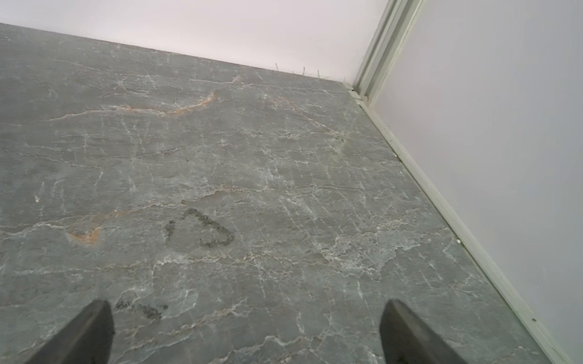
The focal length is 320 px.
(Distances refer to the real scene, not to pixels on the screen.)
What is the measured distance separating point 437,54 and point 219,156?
1.112 feet

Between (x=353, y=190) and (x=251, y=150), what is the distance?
0.106m

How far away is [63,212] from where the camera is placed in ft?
0.660

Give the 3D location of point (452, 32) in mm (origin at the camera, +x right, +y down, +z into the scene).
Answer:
(207, -185, 427)

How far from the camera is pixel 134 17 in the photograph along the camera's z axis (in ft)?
1.317

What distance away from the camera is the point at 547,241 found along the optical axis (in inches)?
13.46

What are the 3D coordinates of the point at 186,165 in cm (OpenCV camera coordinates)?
(-9.4, -1.4, 27.2)

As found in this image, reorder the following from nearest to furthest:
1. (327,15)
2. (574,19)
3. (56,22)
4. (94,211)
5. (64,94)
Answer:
1. (94,211)
2. (64,94)
3. (574,19)
4. (56,22)
5. (327,15)

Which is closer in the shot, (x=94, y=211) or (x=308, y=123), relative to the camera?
(x=94, y=211)

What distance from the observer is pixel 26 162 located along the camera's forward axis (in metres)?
0.216

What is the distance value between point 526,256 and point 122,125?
41.2 cm

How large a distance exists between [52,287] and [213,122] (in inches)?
8.09

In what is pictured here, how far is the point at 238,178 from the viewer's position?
0.927ft

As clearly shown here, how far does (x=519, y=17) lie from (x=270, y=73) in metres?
0.293

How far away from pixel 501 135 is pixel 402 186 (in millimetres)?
124

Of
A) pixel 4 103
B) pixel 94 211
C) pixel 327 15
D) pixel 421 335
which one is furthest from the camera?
pixel 327 15

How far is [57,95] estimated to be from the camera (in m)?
0.279

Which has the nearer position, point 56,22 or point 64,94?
point 64,94

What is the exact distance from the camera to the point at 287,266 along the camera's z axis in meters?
0.236

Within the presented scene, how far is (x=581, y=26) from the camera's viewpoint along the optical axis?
31.2cm

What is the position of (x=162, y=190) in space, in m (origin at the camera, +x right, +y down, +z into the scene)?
(-0.104, 0.006, 0.243)

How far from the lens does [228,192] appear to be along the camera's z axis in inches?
10.50

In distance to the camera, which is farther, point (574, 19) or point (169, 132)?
point (574, 19)
